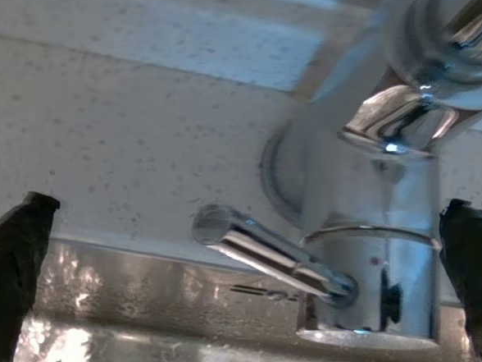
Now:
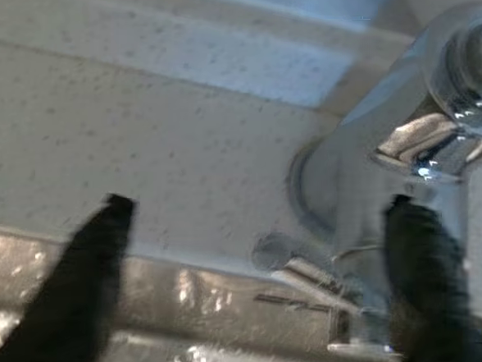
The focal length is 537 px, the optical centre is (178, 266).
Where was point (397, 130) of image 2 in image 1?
[363, 105]
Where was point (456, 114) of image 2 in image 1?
[422, 86]
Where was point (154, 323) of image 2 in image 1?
[138, 319]
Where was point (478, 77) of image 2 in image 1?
[440, 44]
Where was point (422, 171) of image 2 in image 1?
[390, 148]
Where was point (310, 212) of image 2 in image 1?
[283, 197]
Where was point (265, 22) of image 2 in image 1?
[231, 1]
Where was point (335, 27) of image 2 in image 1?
[304, 4]
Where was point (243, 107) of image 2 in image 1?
[214, 92]
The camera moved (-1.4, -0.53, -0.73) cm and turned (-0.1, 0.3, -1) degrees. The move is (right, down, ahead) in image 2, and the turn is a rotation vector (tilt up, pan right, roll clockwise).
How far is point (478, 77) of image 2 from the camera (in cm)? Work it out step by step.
Match in image 1: (440, 44)
Lens distortion: small
Without the rotation = (440, 44) rotated by (0.1, -0.3, 1) degrees = (441, 48)
Shift in x = 441 - 478 = -37 px
Pixels from centre = 441 - 178 = 263 px
Depth = (focal length × move right - pixels from centre × move ahead) / shift = (537 × (-1.4) - 263 × (-0.73)) / (-37) = (-751.8 - (-191.99)) / (-37) = -559.81 / (-37) = 15.1 cm
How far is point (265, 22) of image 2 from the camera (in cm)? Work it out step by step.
Match in image 1: (231, 1)
Lens distortion: small
Without the rotation = (231, 1) rotated by (0.1, -0.3, 1) degrees = (233, 1)
Shift in x = 233 - 265 = -32 px
Pixels from centre = 233 - 178 = 55 px
Depth = (focal length × move right - pixels from centre × move ahead) / shift = (537 × (-1.4) - 55 × (-0.73)) / (-32) = (-751.8 - (-40.15)) / (-32) = -711.65 / (-32) = 22.2 cm
